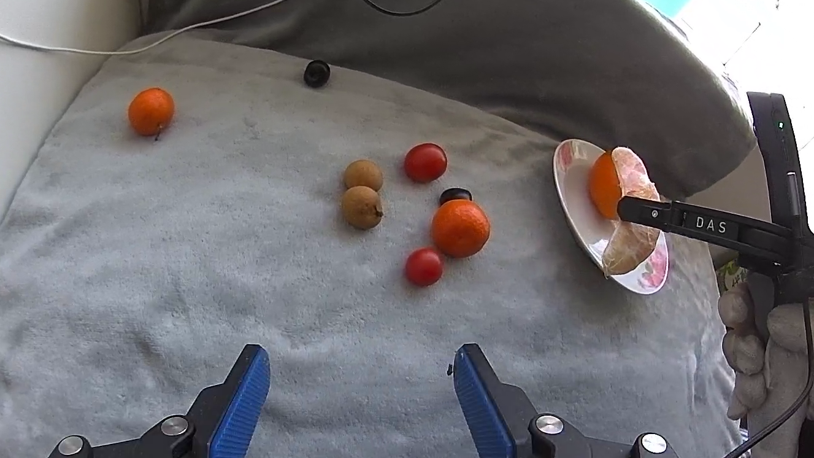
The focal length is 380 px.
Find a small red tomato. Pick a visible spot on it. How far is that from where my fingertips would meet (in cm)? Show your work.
Where the fingertips would meet: at (361, 350), depth ≈ 13.1 cm
Small red tomato: at (425, 162), depth ≈ 28.0 cm
Forward = object depth - fingertip depth = 28.0 - 13.1 = 14.9 cm
Right of the fingertips ≈ 4.8 cm
Down from the fingertips ≈ -10.3 cm
Straight-line distance = sqrt(forward^2 + right^2 + down^2) = sqrt(14.9^2 + 4.8^2 + (-10.3)^2) = 18.7 cm
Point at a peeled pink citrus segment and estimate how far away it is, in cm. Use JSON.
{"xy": [633, 242], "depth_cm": 22.6}
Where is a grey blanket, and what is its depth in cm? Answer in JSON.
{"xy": [139, 259], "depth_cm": 20.8}
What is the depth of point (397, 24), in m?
0.325
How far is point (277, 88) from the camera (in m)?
0.301
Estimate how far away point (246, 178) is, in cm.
25.7
